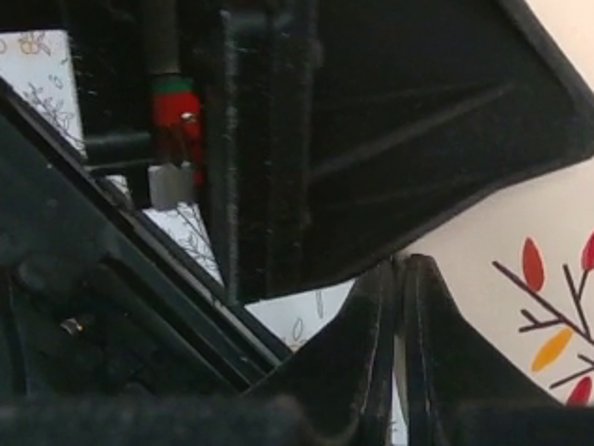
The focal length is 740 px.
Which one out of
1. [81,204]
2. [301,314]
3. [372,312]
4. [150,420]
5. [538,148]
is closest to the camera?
[150,420]

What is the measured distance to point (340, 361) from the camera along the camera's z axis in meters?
0.09

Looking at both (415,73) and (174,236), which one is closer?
(415,73)

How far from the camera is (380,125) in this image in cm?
11.5

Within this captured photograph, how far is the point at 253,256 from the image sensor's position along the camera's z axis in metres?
0.11

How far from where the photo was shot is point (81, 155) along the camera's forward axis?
0.33 metres

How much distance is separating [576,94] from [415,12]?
4.3 cm

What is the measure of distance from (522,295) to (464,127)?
0.07 m

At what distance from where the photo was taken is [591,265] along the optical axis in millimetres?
174

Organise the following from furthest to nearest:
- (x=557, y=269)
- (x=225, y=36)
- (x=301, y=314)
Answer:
(x=301, y=314) → (x=557, y=269) → (x=225, y=36)

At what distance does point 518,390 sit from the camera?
0.08 m

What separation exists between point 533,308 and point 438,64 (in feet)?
0.28

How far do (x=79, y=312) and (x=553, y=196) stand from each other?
245mm

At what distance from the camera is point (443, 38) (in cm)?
11.0

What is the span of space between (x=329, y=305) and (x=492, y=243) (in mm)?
152

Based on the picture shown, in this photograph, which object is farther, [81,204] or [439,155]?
[81,204]

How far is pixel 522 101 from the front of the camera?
126 mm

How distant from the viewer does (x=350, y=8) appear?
10.0cm

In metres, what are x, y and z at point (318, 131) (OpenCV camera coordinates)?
(0.003, -0.014, 0.109)

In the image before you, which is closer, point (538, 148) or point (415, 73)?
point (415, 73)

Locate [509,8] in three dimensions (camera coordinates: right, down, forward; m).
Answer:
(0.032, -0.033, 0.108)

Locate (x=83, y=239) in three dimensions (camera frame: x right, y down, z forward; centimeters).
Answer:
(-9.2, 0.7, 34.0)
